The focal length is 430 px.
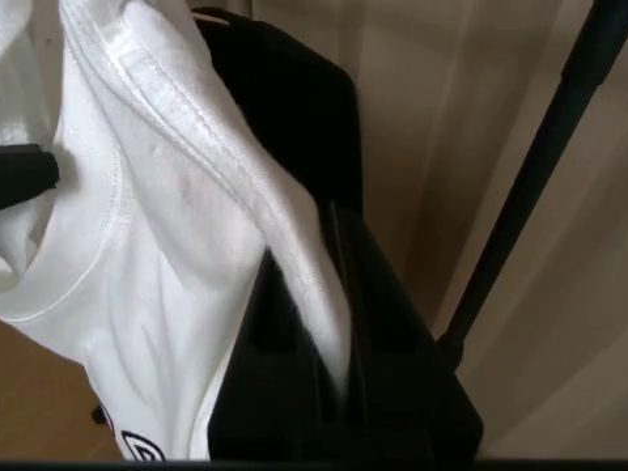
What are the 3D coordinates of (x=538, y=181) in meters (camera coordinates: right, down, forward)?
(0.154, -0.037, 0.297)

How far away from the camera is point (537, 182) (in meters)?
0.298

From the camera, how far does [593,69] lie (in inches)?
9.53

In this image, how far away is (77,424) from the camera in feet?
3.549

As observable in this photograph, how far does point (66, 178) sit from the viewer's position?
0.191 meters

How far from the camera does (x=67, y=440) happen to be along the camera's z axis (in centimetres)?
105.0

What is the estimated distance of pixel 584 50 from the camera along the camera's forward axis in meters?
0.240

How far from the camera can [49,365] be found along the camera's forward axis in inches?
46.56

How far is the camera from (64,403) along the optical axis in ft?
3.654

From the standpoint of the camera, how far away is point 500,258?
35.2 centimetres
